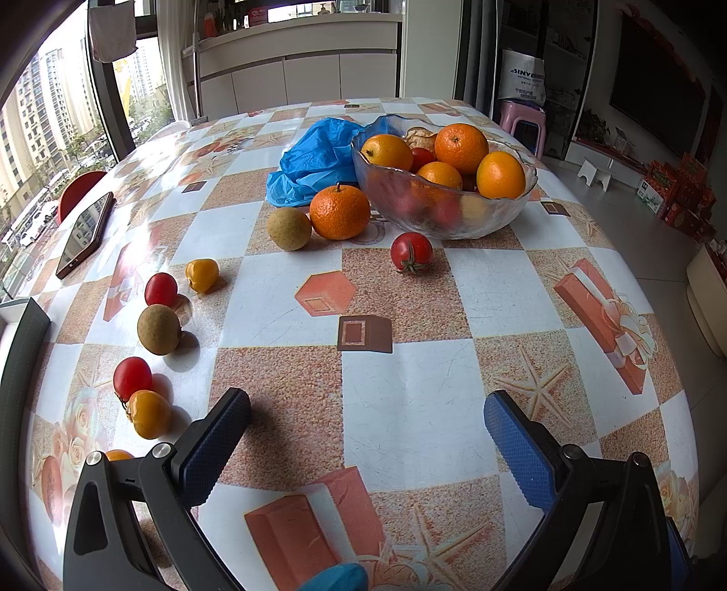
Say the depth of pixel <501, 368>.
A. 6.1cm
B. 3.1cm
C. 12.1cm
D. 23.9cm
C. 12.1cm
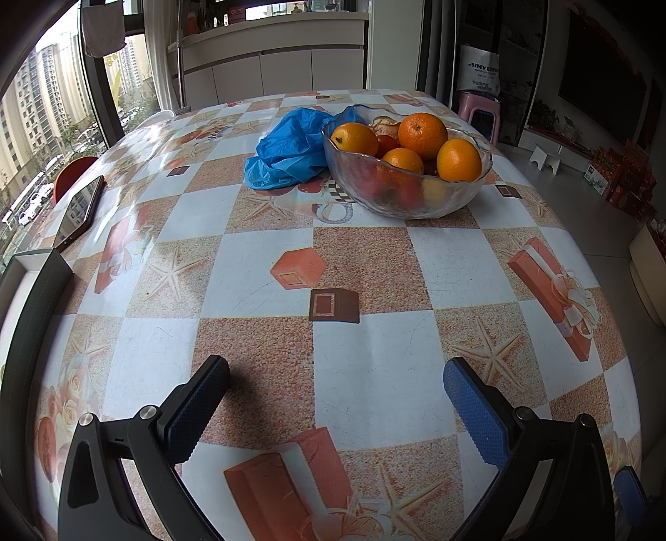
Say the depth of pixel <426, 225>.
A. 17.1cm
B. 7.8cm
A. 17.1cm
